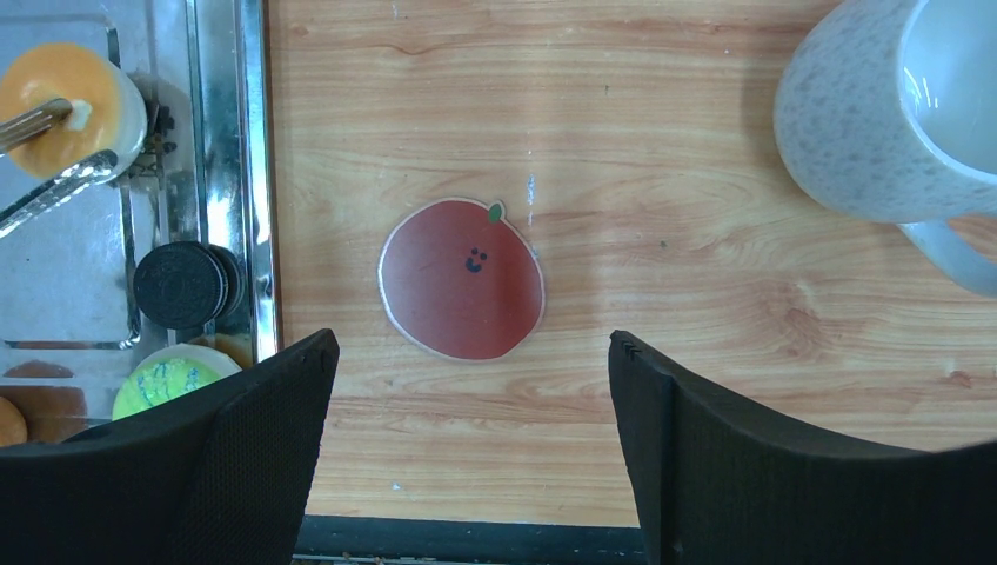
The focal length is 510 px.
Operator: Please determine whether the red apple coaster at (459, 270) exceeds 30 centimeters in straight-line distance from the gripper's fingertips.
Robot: No
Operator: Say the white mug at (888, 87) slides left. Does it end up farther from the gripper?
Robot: No
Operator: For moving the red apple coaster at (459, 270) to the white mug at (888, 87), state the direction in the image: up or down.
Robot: Up
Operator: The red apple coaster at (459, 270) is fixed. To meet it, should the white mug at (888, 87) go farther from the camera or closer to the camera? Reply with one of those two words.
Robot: Farther
